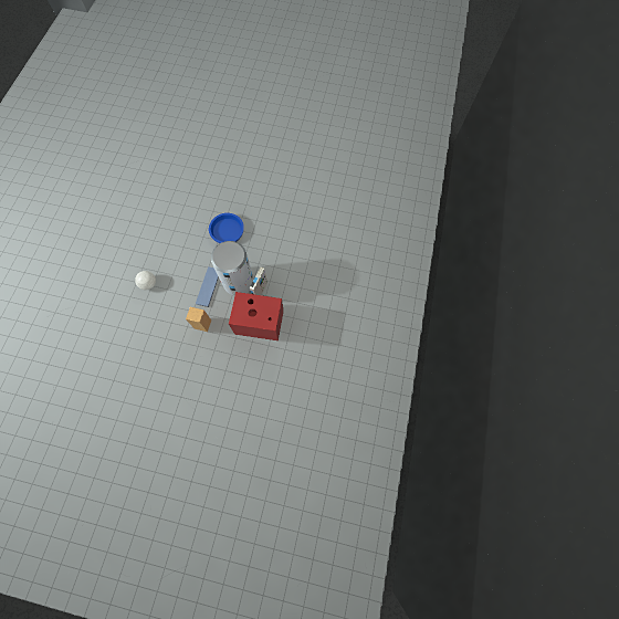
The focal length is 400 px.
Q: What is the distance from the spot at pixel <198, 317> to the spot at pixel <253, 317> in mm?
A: 105 millimetres.
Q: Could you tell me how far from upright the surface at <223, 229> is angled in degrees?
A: 90 deg.
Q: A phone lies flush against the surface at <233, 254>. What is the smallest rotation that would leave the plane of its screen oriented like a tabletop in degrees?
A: 0 deg.
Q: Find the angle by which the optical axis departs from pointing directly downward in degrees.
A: 20 deg.
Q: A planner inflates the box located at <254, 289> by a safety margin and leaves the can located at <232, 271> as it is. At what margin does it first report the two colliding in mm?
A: 14 millimetres.
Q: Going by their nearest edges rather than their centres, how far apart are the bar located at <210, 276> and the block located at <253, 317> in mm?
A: 65 millimetres.
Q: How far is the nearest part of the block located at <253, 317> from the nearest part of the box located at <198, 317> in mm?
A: 53 millimetres.
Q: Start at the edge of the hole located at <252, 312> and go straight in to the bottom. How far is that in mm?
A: 17 millimetres.
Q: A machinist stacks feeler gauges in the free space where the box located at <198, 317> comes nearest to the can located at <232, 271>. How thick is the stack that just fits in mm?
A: 66 millimetres.
